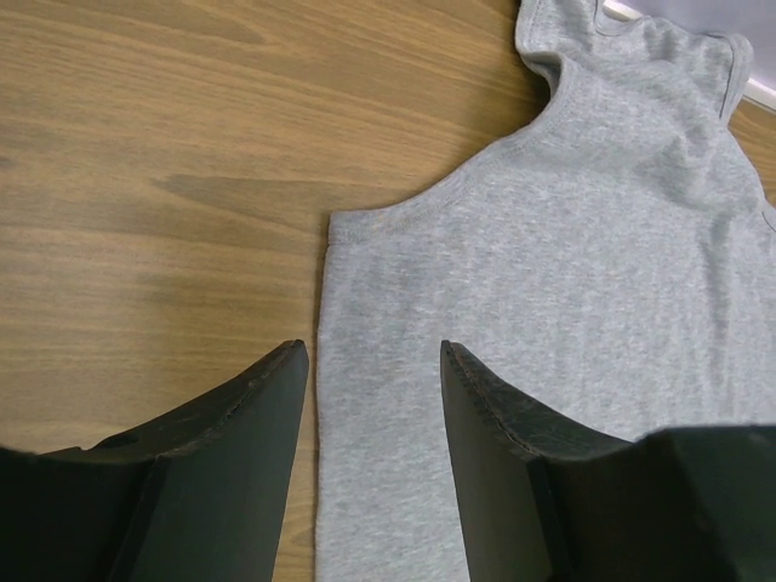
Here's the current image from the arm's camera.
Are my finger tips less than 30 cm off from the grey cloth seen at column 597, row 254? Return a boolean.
true

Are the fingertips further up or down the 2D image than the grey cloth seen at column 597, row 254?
down

